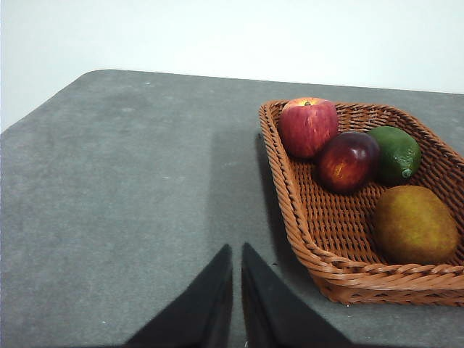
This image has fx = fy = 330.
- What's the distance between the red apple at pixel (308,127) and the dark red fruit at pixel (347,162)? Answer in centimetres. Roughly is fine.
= 7
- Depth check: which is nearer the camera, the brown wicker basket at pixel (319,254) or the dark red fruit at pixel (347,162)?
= brown wicker basket
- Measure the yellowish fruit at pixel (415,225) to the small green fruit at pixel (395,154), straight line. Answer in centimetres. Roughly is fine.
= 12
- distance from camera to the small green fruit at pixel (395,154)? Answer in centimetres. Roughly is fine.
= 34
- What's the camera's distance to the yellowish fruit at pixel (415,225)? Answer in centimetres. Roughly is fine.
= 25
